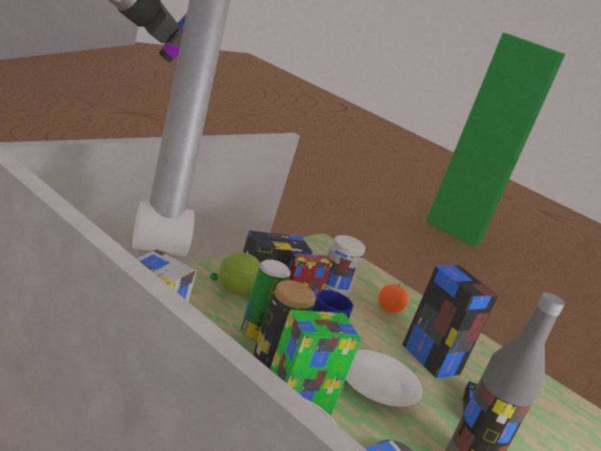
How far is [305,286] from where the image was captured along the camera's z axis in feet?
3.544

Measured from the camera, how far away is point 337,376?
0.985 m

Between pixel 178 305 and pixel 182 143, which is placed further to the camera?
pixel 182 143

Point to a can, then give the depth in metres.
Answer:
(262,295), 1.110 metres

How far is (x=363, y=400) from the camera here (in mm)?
1085

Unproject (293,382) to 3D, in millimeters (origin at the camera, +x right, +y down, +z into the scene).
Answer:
(-10, 225, 963)

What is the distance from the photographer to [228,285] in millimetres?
1233

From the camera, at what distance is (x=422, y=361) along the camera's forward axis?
1.234m

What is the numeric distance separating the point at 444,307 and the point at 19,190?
793mm

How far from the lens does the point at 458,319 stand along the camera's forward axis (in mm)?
1166

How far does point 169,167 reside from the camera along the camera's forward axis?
1071 millimetres

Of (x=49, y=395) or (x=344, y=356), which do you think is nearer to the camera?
(x=49, y=395)

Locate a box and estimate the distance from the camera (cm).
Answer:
[309,270], 130.8 cm

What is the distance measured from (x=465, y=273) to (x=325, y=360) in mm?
384

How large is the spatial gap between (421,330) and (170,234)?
492 millimetres

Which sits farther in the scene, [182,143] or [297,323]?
[182,143]

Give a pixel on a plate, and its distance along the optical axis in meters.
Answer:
(384,379), 1.148 meters

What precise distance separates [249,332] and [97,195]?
417 millimetres

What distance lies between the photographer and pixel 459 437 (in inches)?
38.56

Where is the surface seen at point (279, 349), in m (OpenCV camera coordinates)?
(-0.031, 0.184, 1.000)
